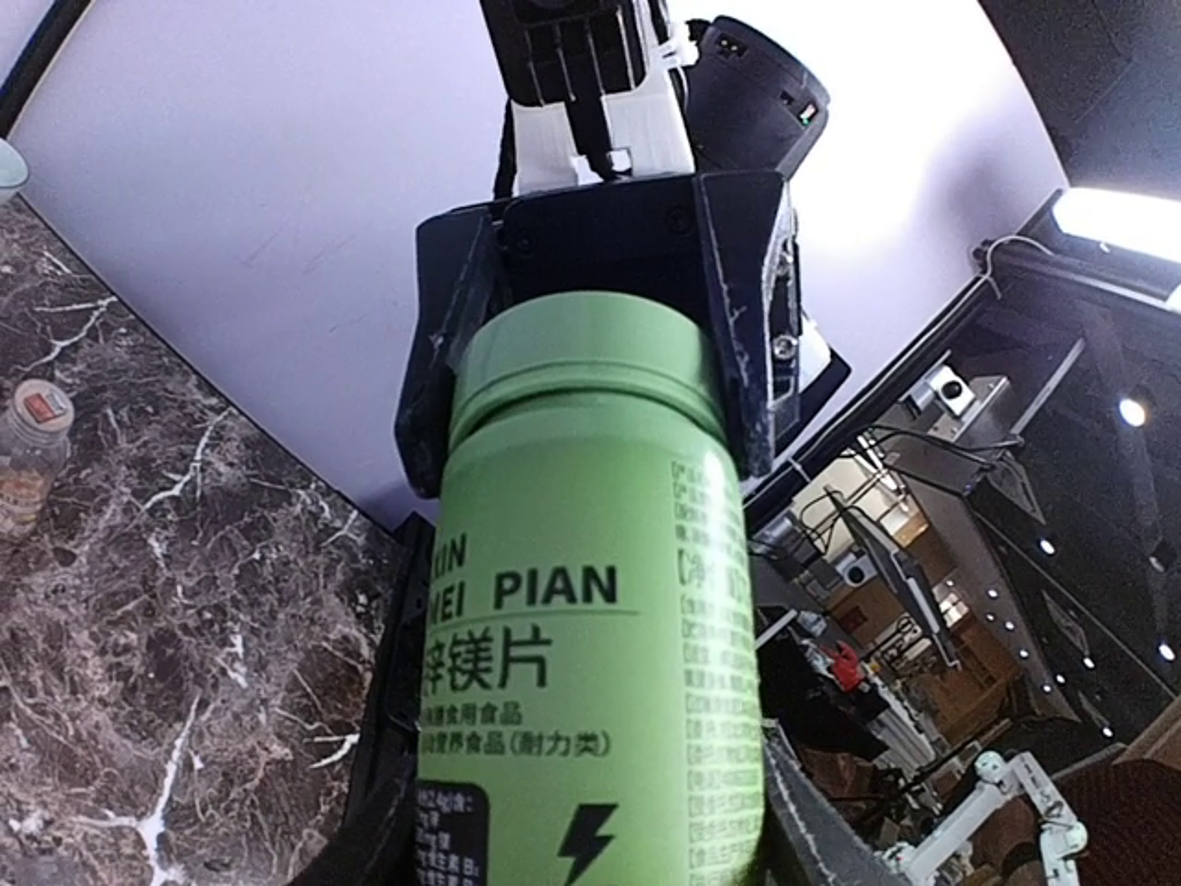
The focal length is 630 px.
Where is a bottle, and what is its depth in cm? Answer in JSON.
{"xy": [593, 739], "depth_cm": 6.4}
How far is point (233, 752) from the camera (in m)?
0.317
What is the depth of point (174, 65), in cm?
49.8
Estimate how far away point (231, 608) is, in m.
0.403
